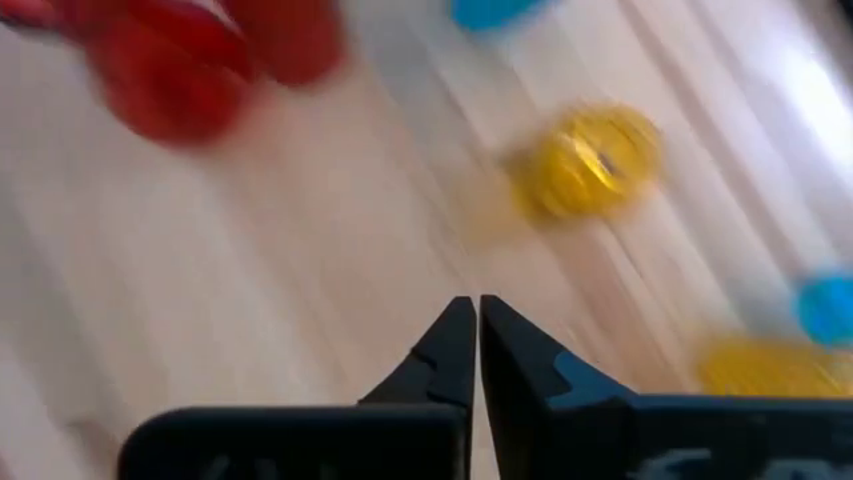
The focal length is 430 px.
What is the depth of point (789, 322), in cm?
30.0
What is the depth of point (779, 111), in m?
0.306
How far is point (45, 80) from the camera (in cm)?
22.5
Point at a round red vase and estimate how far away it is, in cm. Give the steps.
Location: (169, 62)
Endpoints: (118, 116), (225, 28)
Span in pixels = sqrt((225 - 118)^2 + (116 - 28)^2) = 139 px
Real span ≈ 6.0 cm
Distance from the camera = focal length * real span / span in pixels = 430 * 6.0 / 139 = 18.6 cm
